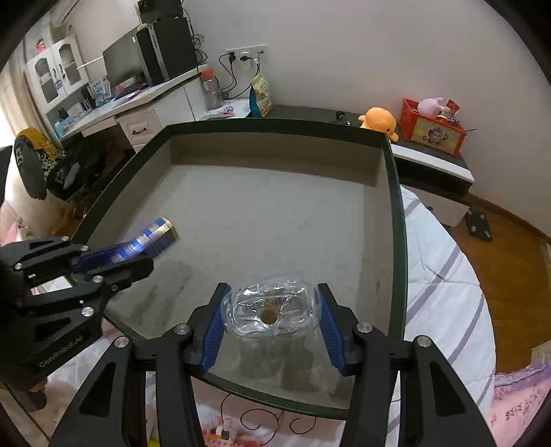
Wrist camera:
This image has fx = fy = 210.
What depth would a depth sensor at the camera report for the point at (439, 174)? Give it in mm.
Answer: 694
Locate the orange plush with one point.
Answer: (379, 120)
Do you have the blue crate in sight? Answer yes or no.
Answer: no
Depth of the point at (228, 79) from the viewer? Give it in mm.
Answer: 971
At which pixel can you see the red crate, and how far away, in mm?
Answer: (434, 127), 656 mm
